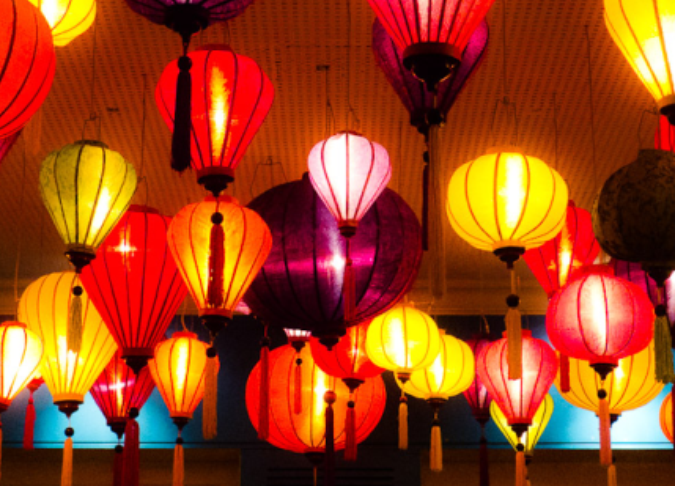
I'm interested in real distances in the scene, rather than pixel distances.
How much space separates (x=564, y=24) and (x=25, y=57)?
6.61 feet

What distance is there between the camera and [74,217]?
10.8 ft

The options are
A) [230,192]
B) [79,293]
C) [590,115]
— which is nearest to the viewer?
[79,293]

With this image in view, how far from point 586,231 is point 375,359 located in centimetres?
89

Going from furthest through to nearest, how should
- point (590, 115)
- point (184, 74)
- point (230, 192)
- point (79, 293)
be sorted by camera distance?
point (230, 192), point (590, 115), point (79, 293), point (184, 74)

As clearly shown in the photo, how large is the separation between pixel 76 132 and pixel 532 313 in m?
2.76

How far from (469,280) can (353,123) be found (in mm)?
1815

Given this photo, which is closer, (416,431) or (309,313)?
(309,313)

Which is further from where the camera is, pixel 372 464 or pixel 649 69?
pixel 372 464

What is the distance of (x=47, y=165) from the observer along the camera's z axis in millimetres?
3359

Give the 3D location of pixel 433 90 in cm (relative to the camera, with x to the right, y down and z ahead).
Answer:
(19, -29, 223)

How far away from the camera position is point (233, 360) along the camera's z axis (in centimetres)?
613

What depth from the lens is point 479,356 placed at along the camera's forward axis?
4686 millimetres

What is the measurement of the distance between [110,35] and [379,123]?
1.14 metres

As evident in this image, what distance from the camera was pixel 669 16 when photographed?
248 centimetres

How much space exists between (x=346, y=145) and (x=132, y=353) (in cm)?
89

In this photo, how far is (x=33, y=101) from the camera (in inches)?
95.0

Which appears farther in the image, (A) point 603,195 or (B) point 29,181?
(B) point 29,181

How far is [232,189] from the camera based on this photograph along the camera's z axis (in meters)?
5.23

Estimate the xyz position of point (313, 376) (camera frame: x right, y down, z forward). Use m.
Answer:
(-0.09, 0.53, 4.68)

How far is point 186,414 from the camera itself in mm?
4576

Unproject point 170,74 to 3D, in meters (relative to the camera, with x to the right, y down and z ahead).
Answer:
(-0.46, -0.47, 3.23)

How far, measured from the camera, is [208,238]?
133 inches
